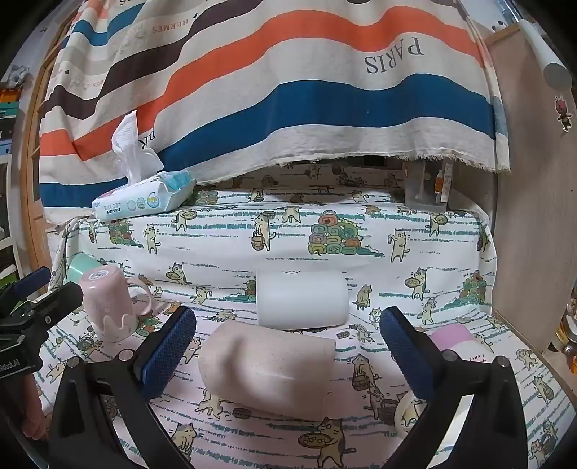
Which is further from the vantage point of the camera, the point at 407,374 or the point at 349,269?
the point at 349,269

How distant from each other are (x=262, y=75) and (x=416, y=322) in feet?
1.52

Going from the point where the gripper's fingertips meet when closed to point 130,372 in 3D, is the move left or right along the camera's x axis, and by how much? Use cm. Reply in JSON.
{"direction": "left", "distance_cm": 5.8}

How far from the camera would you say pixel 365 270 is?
318mm

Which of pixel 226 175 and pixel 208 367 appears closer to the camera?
pixel 208 367

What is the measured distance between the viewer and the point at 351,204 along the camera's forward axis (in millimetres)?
331

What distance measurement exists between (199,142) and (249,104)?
0.12m

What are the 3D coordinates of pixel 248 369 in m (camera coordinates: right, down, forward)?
(-0.030, 0.094, 0.144)

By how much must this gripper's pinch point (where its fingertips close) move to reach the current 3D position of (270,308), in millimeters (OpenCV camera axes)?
(-22, 38, 114)

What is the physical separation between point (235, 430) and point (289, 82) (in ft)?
1.27

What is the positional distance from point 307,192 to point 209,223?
184 millimetres

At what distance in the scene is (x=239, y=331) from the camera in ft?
0.59

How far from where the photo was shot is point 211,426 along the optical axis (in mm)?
137

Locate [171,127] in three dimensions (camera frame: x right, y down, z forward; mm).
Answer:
(-230, -226, 345)

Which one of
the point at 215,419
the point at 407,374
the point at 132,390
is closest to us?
the point at 132,390

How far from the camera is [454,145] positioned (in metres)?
0.20

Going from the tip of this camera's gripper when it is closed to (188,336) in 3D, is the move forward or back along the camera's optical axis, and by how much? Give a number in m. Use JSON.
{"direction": "back", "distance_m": 0.033}

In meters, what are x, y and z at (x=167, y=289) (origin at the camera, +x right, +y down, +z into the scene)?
(-0.219, 0.084, 0.353)

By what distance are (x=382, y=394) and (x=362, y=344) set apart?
0.08m

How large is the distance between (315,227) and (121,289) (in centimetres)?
28.9

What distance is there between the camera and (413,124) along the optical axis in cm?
23.0

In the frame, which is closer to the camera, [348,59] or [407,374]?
[407,374]

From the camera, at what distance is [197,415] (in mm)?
147

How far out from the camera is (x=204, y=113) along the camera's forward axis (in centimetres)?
32.1

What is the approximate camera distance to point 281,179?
1.482ft

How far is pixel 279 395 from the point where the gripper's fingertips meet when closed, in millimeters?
79

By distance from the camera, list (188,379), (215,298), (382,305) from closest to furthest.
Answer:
1. (188,379)
2. (382,305)
3. (215,298)
